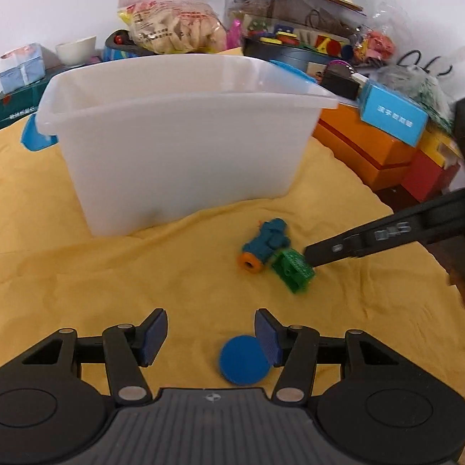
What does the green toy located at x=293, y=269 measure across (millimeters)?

Best guess: 28mm.

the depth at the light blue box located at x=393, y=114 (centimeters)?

Close to 27.7cm.

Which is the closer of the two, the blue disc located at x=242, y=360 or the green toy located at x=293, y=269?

Pretty sure it's the blue disc.

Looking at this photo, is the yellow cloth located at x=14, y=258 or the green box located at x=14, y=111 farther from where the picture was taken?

Probably the green box.

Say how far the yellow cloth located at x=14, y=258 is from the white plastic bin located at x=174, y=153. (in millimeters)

About 188mm, straight-line.

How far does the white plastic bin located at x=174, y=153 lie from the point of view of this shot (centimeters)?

It's 20.2cm away.

